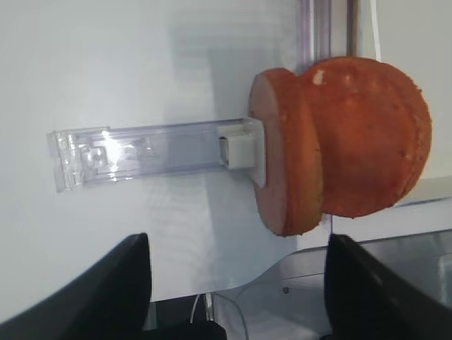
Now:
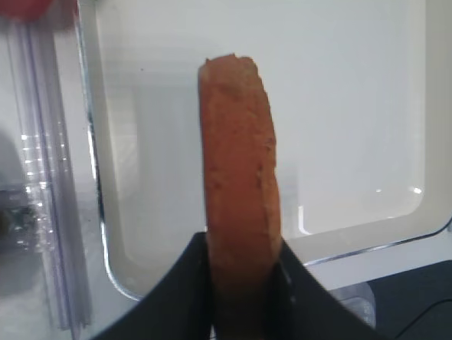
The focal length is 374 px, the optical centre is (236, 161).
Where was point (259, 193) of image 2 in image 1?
moved
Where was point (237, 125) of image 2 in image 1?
moved
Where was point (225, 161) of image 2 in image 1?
moved
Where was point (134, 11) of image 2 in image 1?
out of view
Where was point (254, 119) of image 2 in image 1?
moved
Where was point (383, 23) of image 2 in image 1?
out of view
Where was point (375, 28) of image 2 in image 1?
out of view
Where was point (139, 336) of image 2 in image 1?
on the gripper
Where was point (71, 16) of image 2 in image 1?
out of view
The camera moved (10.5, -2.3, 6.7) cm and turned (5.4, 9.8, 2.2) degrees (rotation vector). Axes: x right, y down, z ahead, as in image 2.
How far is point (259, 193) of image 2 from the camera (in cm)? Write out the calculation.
Match in image 1: it moved, so can't triangulate
Depth ~ 8.7 cm
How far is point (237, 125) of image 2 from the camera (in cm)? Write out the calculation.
Match in image 1: it moved, so can't triangulate
Depth ~ 8.8 cm
